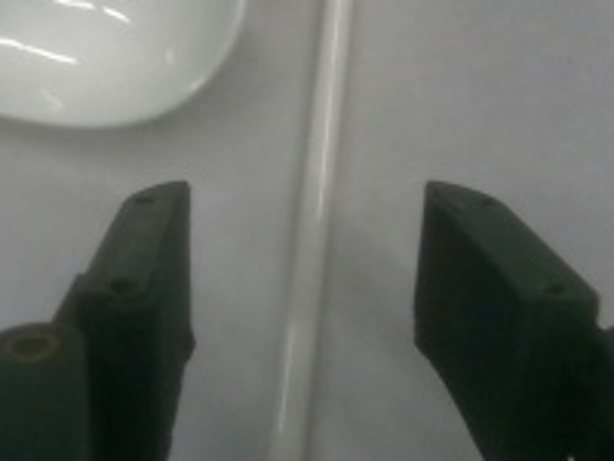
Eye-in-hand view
Seen from the camera, of the spot at (219, 318) and the spot at (529, 287) the further one is the spot at (219, 318).
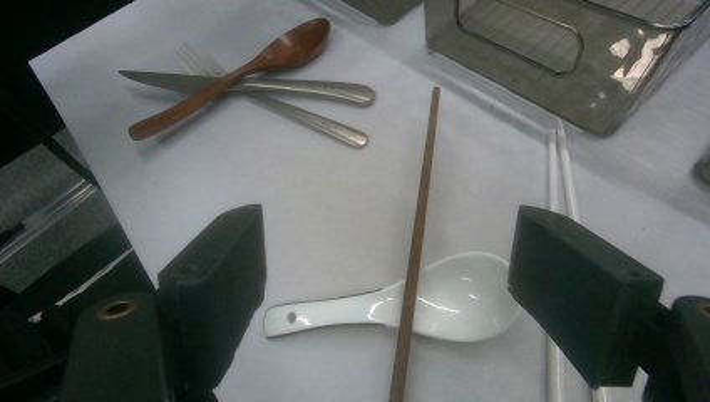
Seen from the camera, of the spot at (211, 47) and the spot at (59, 200) the further one is the spot at (59, 200).
